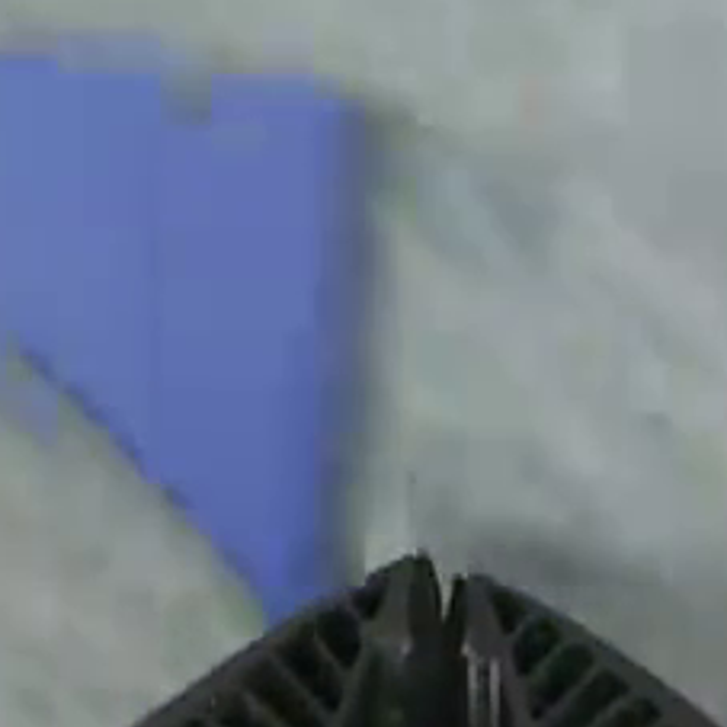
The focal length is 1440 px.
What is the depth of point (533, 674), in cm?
11.4
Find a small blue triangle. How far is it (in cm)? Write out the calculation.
Pixel: (152, 235)
Edges: (11, 347), (277, 78)
Span in the image = √((277 − 11)² + (347 − 78)²) = 378 px
True span ≈ 3.4 cm
Depth = focal length × true span / span in the image = 1440 × 3.4 / 378 = 13.0 cm
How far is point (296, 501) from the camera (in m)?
0.133
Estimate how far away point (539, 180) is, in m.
0.139
